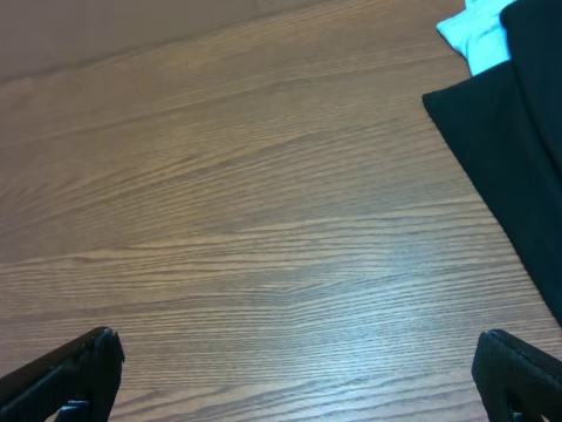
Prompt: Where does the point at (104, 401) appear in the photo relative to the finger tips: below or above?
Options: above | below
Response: below

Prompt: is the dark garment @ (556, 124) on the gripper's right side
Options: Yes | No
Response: Yes

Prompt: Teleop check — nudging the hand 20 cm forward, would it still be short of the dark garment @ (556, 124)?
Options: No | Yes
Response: Yes

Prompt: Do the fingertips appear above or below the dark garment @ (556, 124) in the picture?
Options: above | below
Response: below

